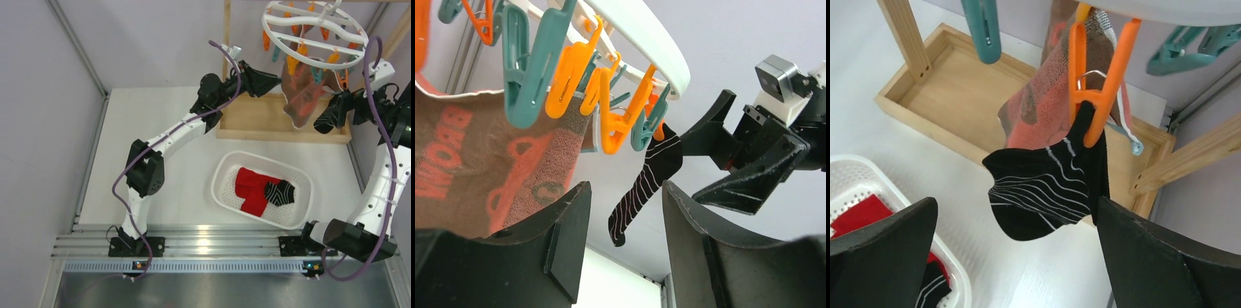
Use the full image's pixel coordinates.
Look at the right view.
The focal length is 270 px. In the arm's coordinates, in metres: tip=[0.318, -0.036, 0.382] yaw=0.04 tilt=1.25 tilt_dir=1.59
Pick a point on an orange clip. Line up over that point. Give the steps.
Orange clip: pixel (1099, 96)
Spot straight below the gripper: (1007, 232)
Error right in the picture ≈ 0.040 m
Error up in the picture ≈ 0.047 m
Picture right, in the arm's axes = (cos(yaw), sin(yaw)) = (cos(0.04), sin(0.04)) = (0.999, 0.040)
Picture up, in the arm's axes = (-sin(yaw), cos(yaw)) = (-0.040, 0.999)
Move = error right × picture right + error up × picture up = 0.040 × (0.999, 0.040) + 0.047 × (-0.040, 0.999) = (0.038, 0.049) m
Target = tip + move = (0.318, -0.036) + (0.038, 0.049) = (0.356, 0.013) m
Distance to move = √(0.038² + 0.049²) = 0.062 m
Lined up already (within 0.02 m)? 0.062 ≥ 0.02, so no
